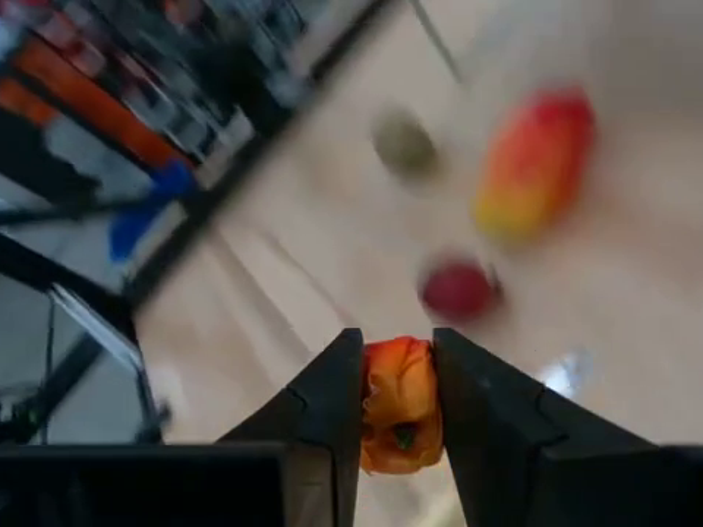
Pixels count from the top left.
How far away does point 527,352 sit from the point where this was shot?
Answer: 12 inches
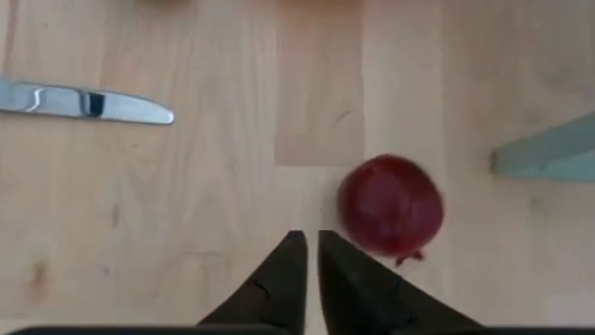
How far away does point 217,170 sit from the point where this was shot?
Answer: 8 inches
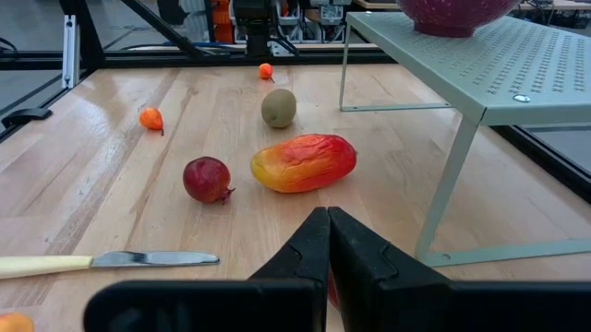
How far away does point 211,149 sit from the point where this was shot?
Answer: 16 inches
